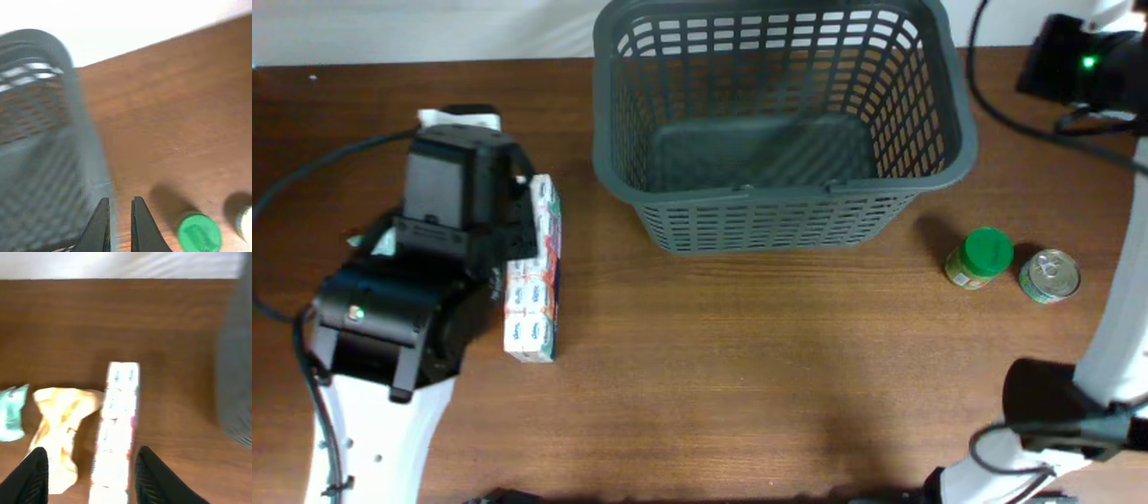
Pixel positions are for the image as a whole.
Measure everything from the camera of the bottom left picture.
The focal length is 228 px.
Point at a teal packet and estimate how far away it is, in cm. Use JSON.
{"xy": [7, 413], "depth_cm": 45.6}
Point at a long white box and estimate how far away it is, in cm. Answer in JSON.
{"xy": [115, 428], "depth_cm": 38.4}
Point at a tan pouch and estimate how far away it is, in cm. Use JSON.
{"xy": [59, 430], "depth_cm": 43.7}
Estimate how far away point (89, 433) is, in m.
0.457
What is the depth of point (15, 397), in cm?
47.2
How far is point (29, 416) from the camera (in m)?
0.494
